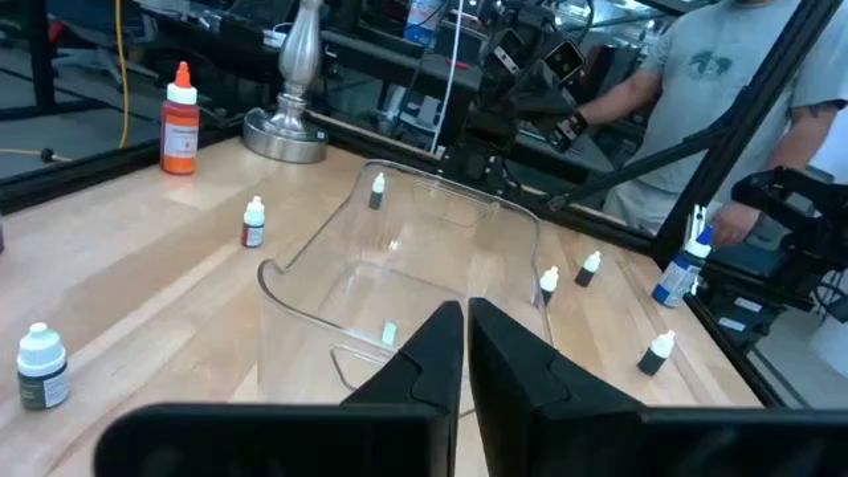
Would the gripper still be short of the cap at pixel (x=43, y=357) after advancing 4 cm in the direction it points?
Yep

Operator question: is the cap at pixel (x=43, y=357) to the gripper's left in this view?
Yep

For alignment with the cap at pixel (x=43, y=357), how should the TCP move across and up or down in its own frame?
Left by 20.1 cm, then down by 7.0 cm

